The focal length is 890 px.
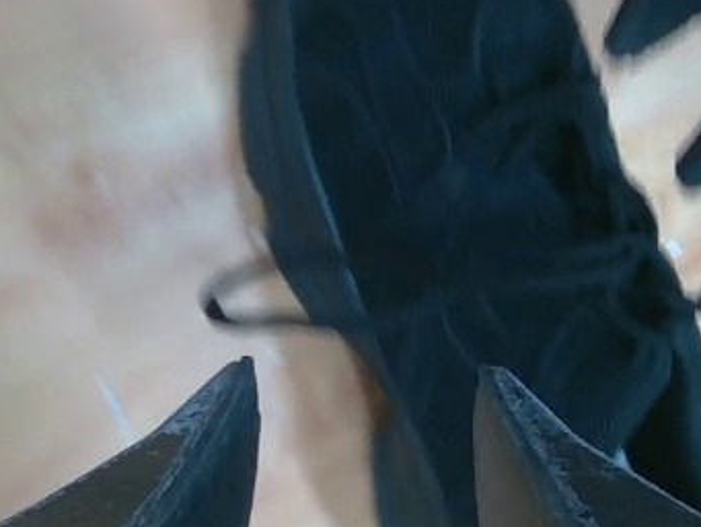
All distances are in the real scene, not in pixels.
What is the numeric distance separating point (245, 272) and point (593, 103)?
0.399 ft

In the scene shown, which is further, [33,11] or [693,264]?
[693,264]

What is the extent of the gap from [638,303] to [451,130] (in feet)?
0.245

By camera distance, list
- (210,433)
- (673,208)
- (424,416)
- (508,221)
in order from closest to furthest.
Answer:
(210,433)
(508,221)
(424,416)
(673,208)

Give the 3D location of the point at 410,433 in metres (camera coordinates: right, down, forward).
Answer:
(0.019, 0.054, 0.282)

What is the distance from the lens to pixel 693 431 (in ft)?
0.891

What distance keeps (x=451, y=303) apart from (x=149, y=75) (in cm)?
11.6

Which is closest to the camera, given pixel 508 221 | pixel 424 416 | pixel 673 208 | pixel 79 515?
pixel 79 515

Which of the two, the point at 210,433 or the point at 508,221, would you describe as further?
the point at 508,221

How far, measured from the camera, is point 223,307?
0.291m

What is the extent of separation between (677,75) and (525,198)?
0.555 ft

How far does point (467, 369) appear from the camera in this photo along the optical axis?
0.891 feet

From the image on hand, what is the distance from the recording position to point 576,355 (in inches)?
10.57

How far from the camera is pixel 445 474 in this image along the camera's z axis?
0.917ft

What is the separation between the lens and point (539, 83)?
24.7 centimetres

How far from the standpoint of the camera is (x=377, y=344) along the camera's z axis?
10.80 inches

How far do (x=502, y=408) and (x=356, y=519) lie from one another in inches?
8.35

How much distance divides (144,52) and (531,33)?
11.7cm

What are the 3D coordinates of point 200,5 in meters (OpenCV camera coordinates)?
(-0.047, -0.081, 0.282)

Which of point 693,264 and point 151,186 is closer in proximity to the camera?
point 151,186

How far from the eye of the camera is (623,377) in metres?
0.265

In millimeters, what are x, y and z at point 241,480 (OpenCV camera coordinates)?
(-15, 30, 123)

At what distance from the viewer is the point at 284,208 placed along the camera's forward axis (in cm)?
28.5
